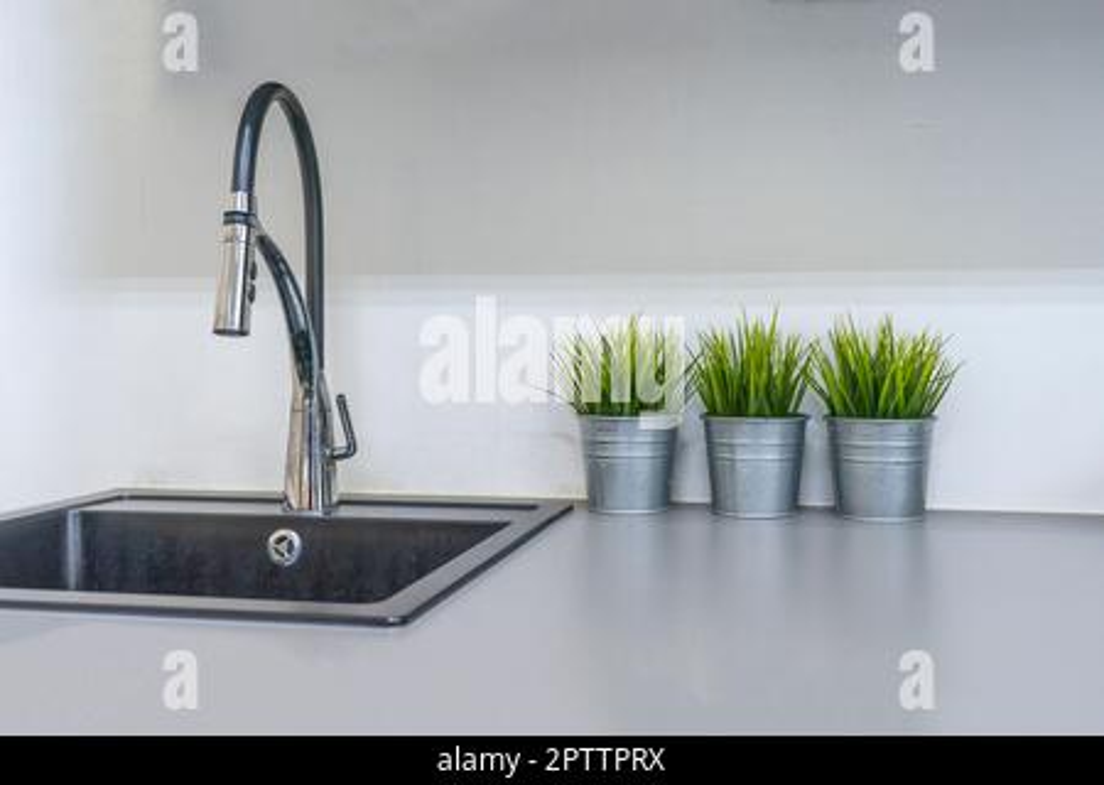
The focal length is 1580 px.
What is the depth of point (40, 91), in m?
1.941
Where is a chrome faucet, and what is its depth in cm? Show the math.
Pixel: (298, 307)
Edge pixels: (253, 91), (317, 513)
Span in the image = √((317 - 253)² + (513 - 91)²) = 427 px
True span ≈ 45.4 cm
Depth = focal length · true span / span in the image = 1580 · 45.4 / 427 = 168.0 cm
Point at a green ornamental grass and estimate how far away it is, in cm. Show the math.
Pixel: (881, 371)
Edge pixels: (813, 369), (955, 374)
Span in the image = √((955 - 813)² + (374 - 369)²) = 142 px
True span ≈ 14.9 cm
Depth = focal length · true span / span in the image = 1580 · 14.9 / 142 = 165.8 cm
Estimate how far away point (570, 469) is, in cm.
181.1
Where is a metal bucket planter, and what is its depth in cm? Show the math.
Pixel: (754, 464)
Edge pixels: (754, 418), (754, 516)
Span in the image = 516 - 418 = 98 px
True span ≈ 10.4 cm
Depth = focal length · true span / span in the image = 1580 · 10.4 / 98 = 167.7 cm
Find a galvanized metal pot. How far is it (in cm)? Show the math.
Pixel: (881, 467)
Edge pixels: (864, 420), (899, 521)
Span in the image = √((899 - 864)² + (521 - 420)²) = 107 px
True span ≈ 11.0 cm
Depth = focal length · true span / span in the image = 1580 · 11.0 / 107 = 162.4 cm
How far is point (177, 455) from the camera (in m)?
1.905
